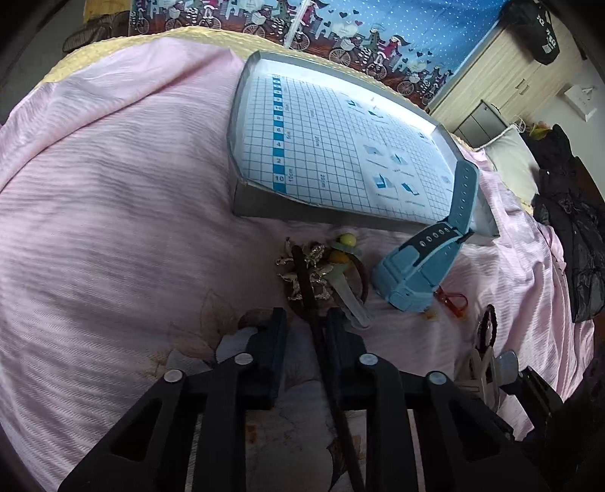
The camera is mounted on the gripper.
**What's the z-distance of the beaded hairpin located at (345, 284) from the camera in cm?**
~14.1 cm.

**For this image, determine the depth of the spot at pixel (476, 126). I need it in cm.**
~86.6 cm.

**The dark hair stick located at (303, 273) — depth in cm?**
~13.2 cm.

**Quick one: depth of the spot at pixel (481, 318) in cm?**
~19.6 cm.

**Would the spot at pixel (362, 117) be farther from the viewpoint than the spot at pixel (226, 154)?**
Yes.

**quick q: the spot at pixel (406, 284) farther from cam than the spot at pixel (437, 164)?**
No.

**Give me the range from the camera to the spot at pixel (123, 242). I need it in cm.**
~9.3 cm.

